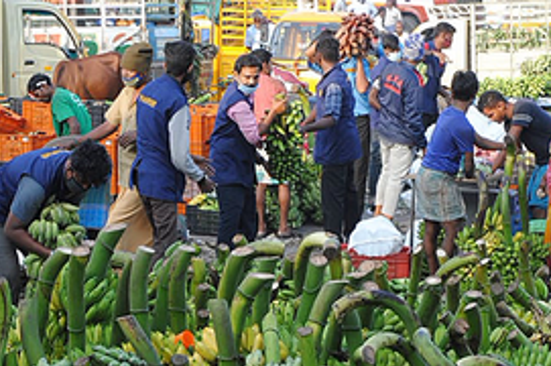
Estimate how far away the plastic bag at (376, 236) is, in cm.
853.1
